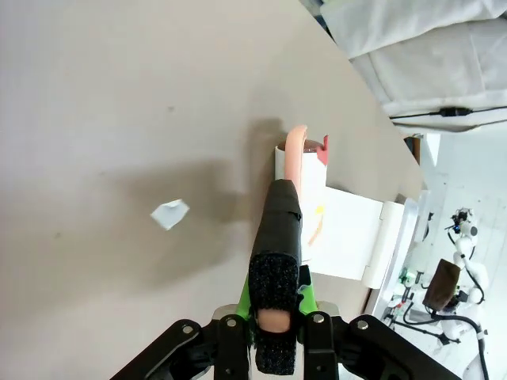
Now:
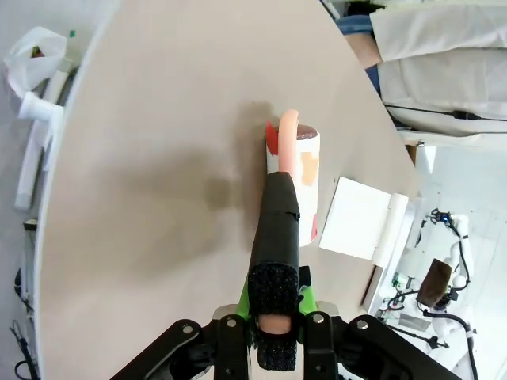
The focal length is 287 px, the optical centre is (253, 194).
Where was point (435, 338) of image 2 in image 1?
[444, 336]
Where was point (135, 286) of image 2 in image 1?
[48, 338]
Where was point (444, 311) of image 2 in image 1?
[454, 313]
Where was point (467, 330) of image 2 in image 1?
[478, 331]
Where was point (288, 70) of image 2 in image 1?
[227, 59]
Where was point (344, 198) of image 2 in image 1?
[325, 209]
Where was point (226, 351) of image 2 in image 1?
on the gripper
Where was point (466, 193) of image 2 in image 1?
[473, 183]
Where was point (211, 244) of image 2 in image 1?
[135, 286]
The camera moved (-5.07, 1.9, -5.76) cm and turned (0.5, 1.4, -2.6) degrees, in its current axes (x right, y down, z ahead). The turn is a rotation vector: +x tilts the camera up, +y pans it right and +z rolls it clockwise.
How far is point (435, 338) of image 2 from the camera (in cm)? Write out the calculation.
Same point in image 1: (444, 336)
Lens distortion: too large to triangulate
Depth by eye ~ 199.9 cm
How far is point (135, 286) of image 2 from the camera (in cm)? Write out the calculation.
Same point in image 1: (48, 338)
Lens distortion: too large to triangulate
Depth by eye ~ 18.0 cm
